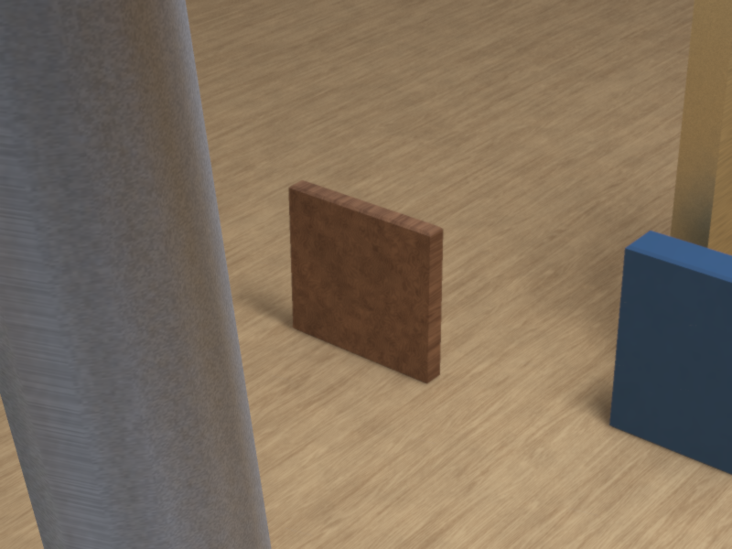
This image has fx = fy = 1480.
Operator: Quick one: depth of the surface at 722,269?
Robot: 1.91 m
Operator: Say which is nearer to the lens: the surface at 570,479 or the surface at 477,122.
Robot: The surface at 570,479
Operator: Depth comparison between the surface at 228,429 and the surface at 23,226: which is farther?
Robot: The surface at 228,429
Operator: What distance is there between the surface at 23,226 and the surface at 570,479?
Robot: 1.77 m
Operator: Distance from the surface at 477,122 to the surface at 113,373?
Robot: 2.84 m
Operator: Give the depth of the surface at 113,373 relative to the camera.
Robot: 0.31 m
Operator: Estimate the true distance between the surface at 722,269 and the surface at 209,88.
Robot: 1.65 m
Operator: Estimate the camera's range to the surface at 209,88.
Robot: 3.29 m
